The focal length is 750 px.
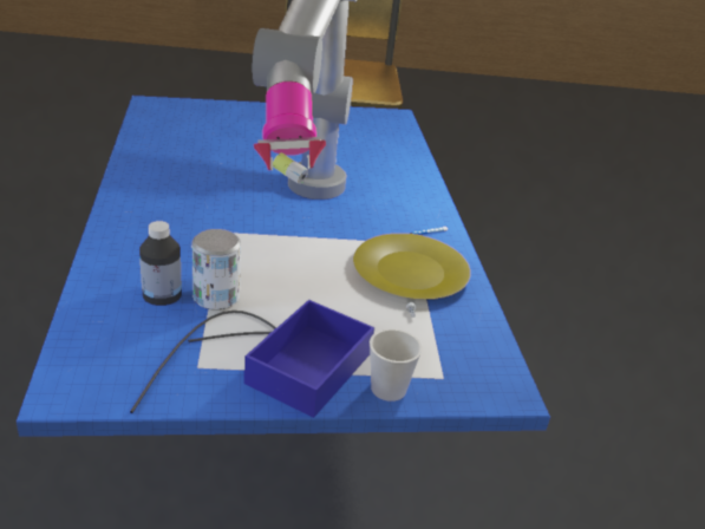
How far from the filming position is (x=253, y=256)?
52.16 inches

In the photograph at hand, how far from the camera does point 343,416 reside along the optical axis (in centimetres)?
102.1

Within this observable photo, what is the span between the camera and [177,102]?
1.87 meters

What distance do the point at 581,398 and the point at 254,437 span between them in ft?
2.96

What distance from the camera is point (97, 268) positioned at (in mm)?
1250

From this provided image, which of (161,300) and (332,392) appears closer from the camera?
(332,392)

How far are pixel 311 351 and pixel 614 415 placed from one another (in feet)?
3.99

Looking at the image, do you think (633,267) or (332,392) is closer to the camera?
(332,392)

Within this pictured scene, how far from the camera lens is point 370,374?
1.10 meters

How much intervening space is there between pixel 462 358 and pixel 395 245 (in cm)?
31.1

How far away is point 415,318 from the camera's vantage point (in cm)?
122.1

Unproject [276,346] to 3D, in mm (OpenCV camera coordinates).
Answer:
(-110, 120, 1098)

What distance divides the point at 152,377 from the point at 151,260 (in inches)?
7.51

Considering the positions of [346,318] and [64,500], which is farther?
[64,500]

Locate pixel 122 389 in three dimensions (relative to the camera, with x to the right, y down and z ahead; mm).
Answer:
(-314, 170, 1023)

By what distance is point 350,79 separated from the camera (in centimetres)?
143.3

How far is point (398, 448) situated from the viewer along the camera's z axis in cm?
184.9
